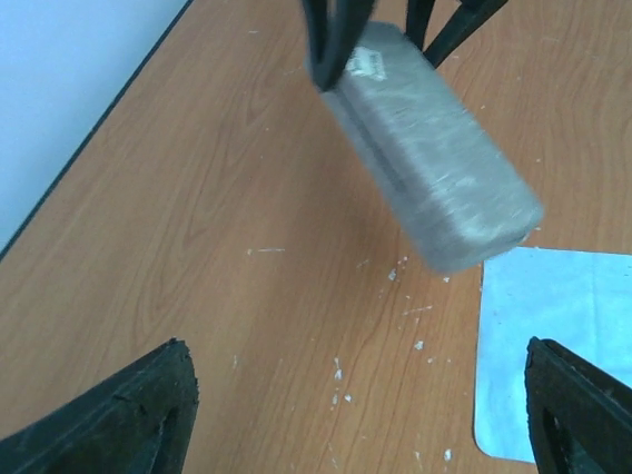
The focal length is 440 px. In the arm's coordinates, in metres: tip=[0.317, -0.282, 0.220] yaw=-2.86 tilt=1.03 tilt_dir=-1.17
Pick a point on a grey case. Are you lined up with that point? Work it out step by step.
Grey case: at (458, 198)
Where the gripper would land if lowered vertically: (428, 451)
Offset right in the image ≈ 0.031 m
Offset up in the image ≈ 0.090 m
Image right, in the arm's axes = (cos(yaw), sin(yaw)) = (cos(-2.86), sin(-2.86)) = (-0.961, -0.278)
Image up, in the arm's axes = (-sin(yaw), cos(yaw)) = (0.278, -0.961)
Move = offset right × image right + offset up × image up = 0.031 × (-0.961, -0.278) + 0.090 × (0.278, -0.961) = (-0.005, -0.095) m
Goal = tip + move = (0.317, -0.282) + (-0.005, -0.095) = (0.312, -0.377) m
Length of the move = √((-0.005)² + (-0.095)²) = 0.095 m
Lined up (within 0.02 m)? 0.095 ≥ 0.02, so no
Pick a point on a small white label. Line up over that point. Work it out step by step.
Small white label: at (364, 62)
Where the gripper would land if lowered vertically: (428, 451)
Offset right in the image ≈ -0.008 m
Offset up in the image ≈ 0.171 m
Image right, in the arm's axes = (cos(yaw), sin(yaw)) = (cos(-2.86), sin(-2.86)) = (-0.961, -0.278)
Image up, in the arm's axes = (-sin(yaw), cos(yaw)) = (0.278, -0.961)
Move = offset right × image right + offset up × image up = -0.008 × (-0.961, -0.278) + 0.171 × (0.278, -0.961) = (0.055, -0.162) m
Goal = tip + move = (0.317, -0.282) + (0.055, -0.162) = (0.372, -0.444) m
Length of the move = √(0.055² + (-0.162)²) = 0.171 m
Lined up already (within 0.02 m)? 0.171 ≥ 0.02, so no
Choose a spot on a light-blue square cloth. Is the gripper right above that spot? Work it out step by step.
Light-blue square cloth: at (626, 313)
Where the gripper would land if lowered vertically: (428, 451)
Offset right in the image ≈ 0.136 m
Offset up in the image ≈ 0.077 m
Image right, in the arm's axes = (cos(yaw), sin(yaw)) = (cos(-2.86), sin(-2.86)) = (-0.961, -0.278)
Image up, in the arm's axes = (-sin(yaw), cos(yaw)) = (0.278, -0.961)
Move = offset right × image right + offset up × image up = 0.136 × (-0.961, -0.278) + 0.077 × (0.278, -0.961) = (-0.109, -0.112) m
Goal = tip + move = (0.317, -0.282) + (-0.109, -0.112) = (0.208, -0.394) m
Length of the move = √((-0.109)² + (-0.112)²) = 0.156 m
Lined up (within 0.02 m)? 0.156 ≥ 0.02, so no
